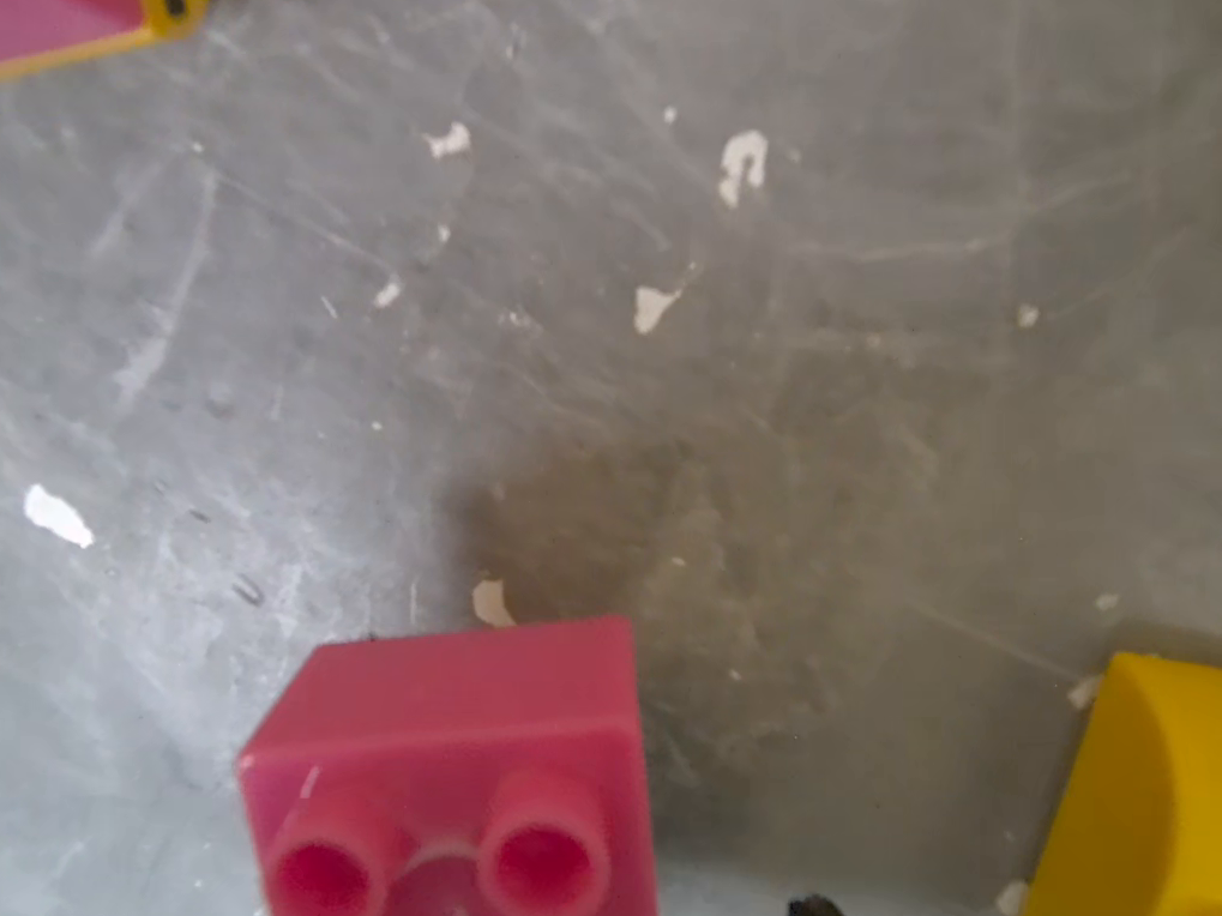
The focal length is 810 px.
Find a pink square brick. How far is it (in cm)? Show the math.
Location: (443, 763)
Edge pixels: (266, 895), (652, 858)
Size in the image = sqrt((652 - 266)**2 + (895 - 858)**2) = 388 px
Actual size ~ 3.1 cm
Distance = focal length * actual size / size in the image = 810 * 3.1 / 388 = 6.5 cm
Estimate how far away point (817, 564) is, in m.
0.099
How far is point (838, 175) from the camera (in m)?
0.088
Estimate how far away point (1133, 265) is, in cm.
9.0
